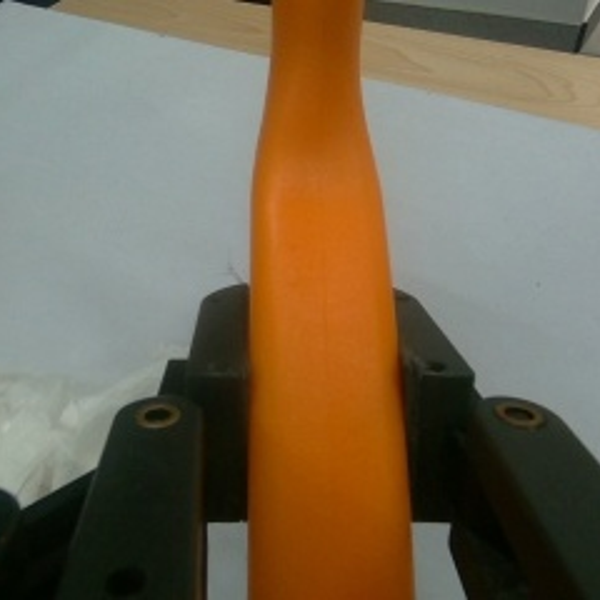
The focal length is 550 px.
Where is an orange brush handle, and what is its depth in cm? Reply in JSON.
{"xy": [328, 468], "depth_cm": 7.5}
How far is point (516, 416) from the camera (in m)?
0.073
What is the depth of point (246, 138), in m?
0.282
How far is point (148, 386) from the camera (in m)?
0.155
